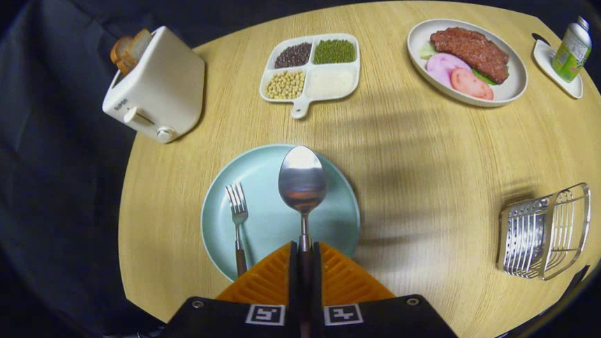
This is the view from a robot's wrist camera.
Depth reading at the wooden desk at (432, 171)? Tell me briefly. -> Approximately 24.2 centimetres.
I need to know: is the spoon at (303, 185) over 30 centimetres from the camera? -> no
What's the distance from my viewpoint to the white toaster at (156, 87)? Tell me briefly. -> It's 28.4 centimetres away.
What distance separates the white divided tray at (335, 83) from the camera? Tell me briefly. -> 31.3 centimetres, roughly.
